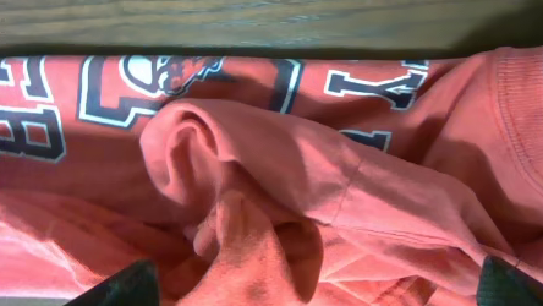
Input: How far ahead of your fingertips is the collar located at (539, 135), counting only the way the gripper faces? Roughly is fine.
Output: 8 cm.
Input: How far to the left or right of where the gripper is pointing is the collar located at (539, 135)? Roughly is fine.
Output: Right 9 cm.
